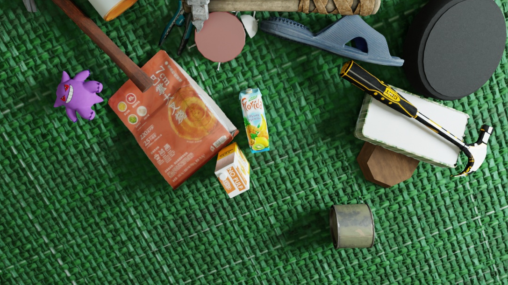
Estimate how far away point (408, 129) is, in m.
0.80
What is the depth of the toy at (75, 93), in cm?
81.7
